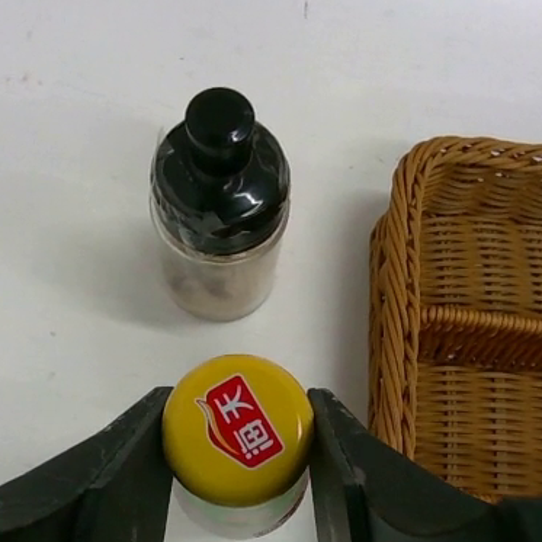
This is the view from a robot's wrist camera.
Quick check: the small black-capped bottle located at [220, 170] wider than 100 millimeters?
No
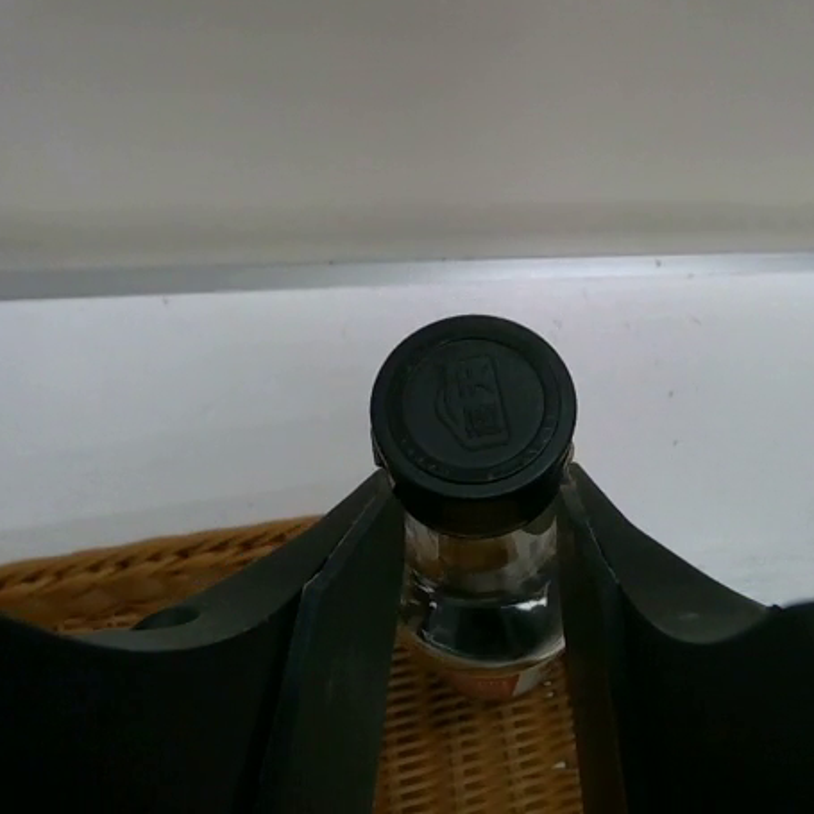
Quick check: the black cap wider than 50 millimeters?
No
